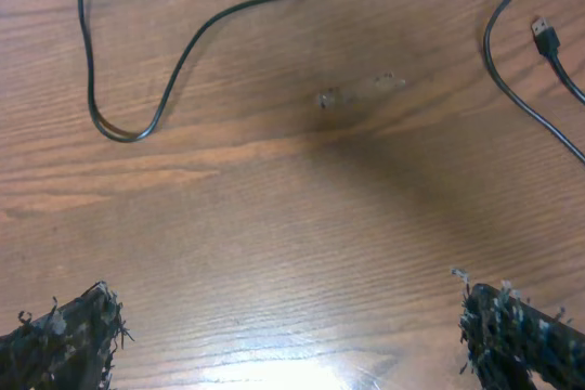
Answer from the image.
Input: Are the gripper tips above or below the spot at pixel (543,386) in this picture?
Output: above
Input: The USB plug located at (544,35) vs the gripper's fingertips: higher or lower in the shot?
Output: higher
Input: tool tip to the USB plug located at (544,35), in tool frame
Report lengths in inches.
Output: 8.9 inches to the right, 2.8 inches up, 10.2 inches forward
